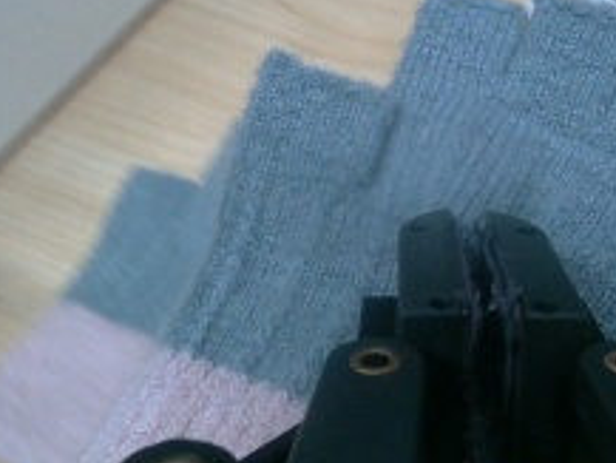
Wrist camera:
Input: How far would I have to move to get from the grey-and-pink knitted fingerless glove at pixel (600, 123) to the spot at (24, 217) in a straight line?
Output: 242 millimeters or so.
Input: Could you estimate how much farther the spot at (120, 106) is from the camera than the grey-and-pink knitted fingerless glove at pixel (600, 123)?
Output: 204 millimeters, approximately.
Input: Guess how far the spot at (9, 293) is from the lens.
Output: That's 255 millimeters.
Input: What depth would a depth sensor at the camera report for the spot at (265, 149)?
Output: Close to 111 millimeters.
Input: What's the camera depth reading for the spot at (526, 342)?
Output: Its depth is about 67 millimeters.
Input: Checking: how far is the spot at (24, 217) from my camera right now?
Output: About 276 millimeters.
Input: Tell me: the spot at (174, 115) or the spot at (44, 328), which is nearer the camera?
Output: Looks like the spot at (44, 328).
